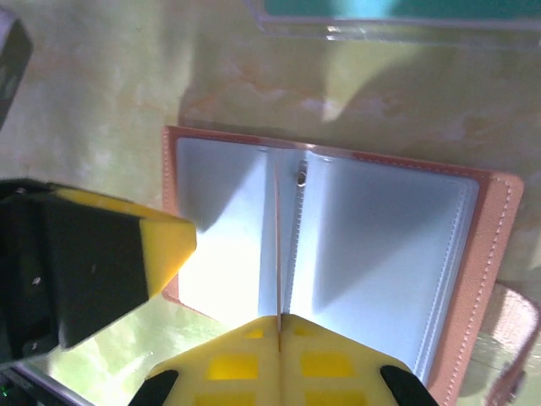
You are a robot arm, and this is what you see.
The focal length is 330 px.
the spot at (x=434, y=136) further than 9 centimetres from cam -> yes
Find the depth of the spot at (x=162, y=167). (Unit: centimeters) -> 18.8 centimetres
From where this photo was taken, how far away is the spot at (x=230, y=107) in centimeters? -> 15.9 centimetres
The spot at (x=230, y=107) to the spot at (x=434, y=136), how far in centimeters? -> 9.1 centimetres
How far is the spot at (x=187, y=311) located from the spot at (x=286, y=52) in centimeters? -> 15.9 centimetres
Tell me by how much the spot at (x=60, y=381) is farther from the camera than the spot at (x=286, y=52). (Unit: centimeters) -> 17.0 centimetres
